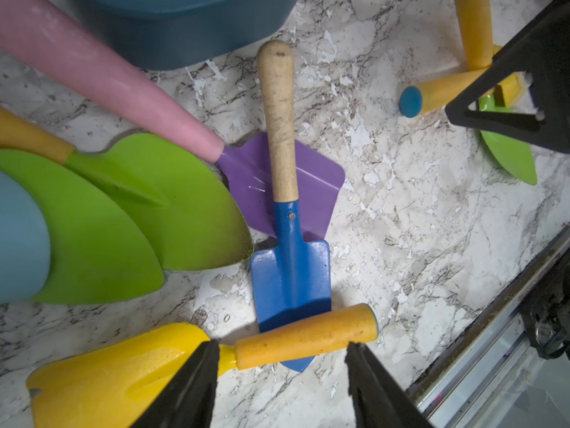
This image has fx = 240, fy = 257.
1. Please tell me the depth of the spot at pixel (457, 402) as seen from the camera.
0.24 m.
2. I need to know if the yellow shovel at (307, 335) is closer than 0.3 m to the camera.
Yes.
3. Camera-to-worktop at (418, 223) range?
0.24 m.
